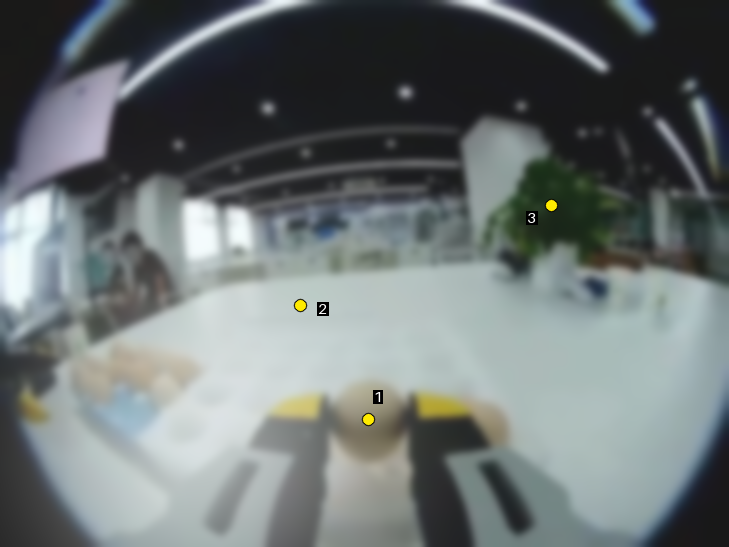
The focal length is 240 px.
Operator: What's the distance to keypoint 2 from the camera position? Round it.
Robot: 59 cm
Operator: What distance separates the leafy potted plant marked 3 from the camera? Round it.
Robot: 39 cm
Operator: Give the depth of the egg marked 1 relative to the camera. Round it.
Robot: 9 cm
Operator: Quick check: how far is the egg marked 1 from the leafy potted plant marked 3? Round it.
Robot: 55 cm
